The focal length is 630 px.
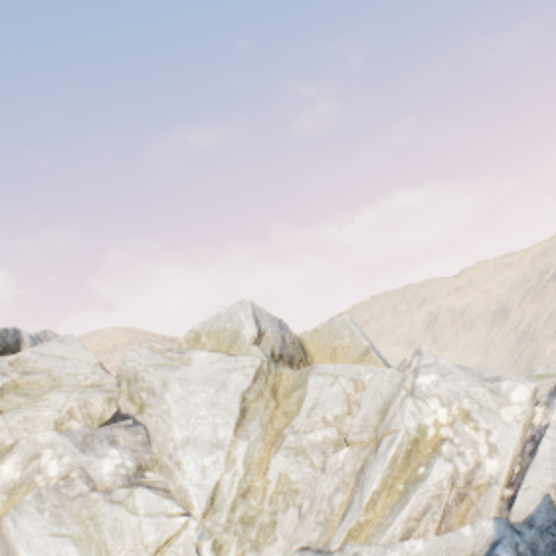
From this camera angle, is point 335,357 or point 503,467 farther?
point 335,357

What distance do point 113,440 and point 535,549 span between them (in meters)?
16.5

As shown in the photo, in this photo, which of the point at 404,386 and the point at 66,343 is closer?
the point at 404,386

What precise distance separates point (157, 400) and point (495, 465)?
1432 centimetres

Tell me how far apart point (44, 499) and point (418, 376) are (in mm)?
14518

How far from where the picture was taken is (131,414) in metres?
28.8

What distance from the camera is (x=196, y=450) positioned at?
2508cm

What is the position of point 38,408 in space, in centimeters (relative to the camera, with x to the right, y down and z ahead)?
(-1027, 567, 2893)

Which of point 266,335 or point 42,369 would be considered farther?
point 42,369

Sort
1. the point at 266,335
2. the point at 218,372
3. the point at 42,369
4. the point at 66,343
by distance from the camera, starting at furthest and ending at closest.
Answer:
the point at 66,343 > the point at 42,369 > the point at 266,335 > the point at 218,372

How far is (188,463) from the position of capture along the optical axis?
80.9 feet

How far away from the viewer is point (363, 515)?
20.0 metres

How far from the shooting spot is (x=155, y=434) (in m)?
26.6

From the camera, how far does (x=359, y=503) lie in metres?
20.4

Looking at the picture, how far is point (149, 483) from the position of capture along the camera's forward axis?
2471 cm

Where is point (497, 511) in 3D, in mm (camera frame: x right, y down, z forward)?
(6671, 7020, 18867)

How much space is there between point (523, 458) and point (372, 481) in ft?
16.0

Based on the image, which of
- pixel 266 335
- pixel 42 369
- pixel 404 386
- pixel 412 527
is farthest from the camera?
pixel 42 369

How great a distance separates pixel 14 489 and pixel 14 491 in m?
0.08

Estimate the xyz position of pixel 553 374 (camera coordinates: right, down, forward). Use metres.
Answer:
(13.06, 4.60, 29.07)

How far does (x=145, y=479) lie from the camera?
82.4 feet

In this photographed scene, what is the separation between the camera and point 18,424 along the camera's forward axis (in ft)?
92.6

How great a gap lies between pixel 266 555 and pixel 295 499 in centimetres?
222
